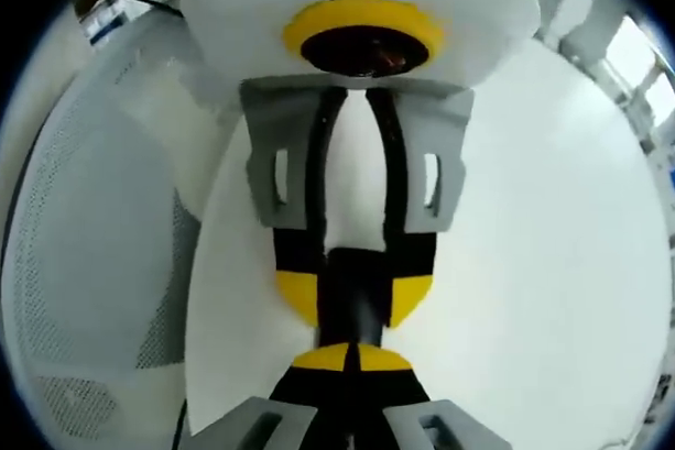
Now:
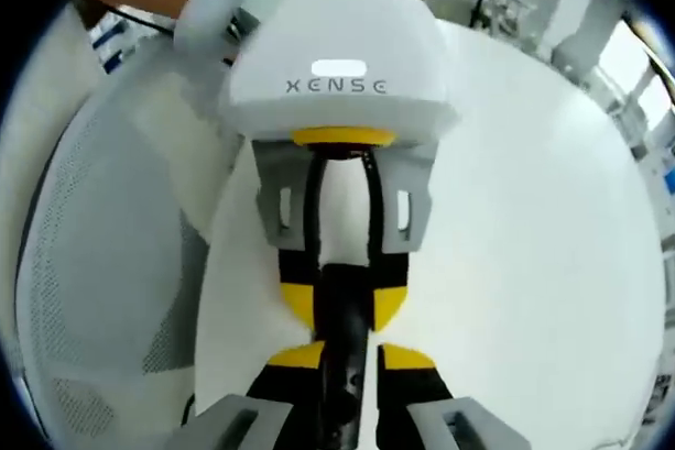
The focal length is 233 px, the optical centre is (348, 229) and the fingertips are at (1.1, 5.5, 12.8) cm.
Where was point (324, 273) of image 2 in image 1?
[330, 259]
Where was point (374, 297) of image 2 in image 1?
[393, 287]
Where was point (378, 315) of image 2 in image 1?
[395, 308]
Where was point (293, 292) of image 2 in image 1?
[292, 283]
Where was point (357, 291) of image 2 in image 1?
[370, 278]
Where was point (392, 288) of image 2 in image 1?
[415, 277]
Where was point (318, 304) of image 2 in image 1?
[323, 296]
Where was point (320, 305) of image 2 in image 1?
[325, 297]
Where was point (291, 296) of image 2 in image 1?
[290, 289]
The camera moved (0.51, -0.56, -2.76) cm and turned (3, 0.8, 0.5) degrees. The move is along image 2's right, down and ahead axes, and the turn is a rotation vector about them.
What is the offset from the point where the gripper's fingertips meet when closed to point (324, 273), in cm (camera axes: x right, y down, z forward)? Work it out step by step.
In image 1: (330, 259)
Lens distortion: small
Corrected for the turn = (330, 259) rotated by (-3, -0.8, -0.5) degrees = (327, 272)
Parallax in x = 327 - 324 = 3 px, too small to triangulate
Depth by eye ≈ 16.7 cm
Right of the camera = (x - centre x) · depth / focal length = (324 - 348) · 16.7 / 233 = -1.7 cm
Down from the camera = (y - centre y) · depth / focal length = (273 - 229) · 16.7 / 233 = 3.2 cm
Offset = (right, down, depth) - fingertips = (-1.7, 3.2, 16.7) - (1.1, 5.5, 12.8) = (-2.8, -2.3, 3.9) cm
Would closing now pinch that exact spot? no
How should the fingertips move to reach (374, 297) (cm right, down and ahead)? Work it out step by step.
In image 1: (393, 287)
Lens distortion: small
Corrected for the turn = (393, 287) rotated by (-3, -0.8, -0.5) degrees = (391, 300)
Parallax in x = 391 - 374 = 17 px
Pixels from centre = 391 - 348 = 43 px
Depth = (focal length · move right - pixels from centre · move ahead) / parallax = (233 · 0.51 - 43 · (-2.76)) / 17 = (118.83 - (-118.68)) / 17 = 237.51 / 17 = 14.0 cm
Right of the camera = (x - centre x) · depth / focal length = (374 - 348) · 14.0 / 233 = 1.6 cm
Down from the camera = (y - centre y) · depth / focal length = (297 - 229) · 14.0 / 233 = 4.1 cm
Offset = (right, down, depth) - fingertips = (1.6, 4.1, 14.0) - (1.1, 5.5, 12.8) = (0.5, -1.4, 1.2) cm
Would closing now pinch that exact spot? maybe
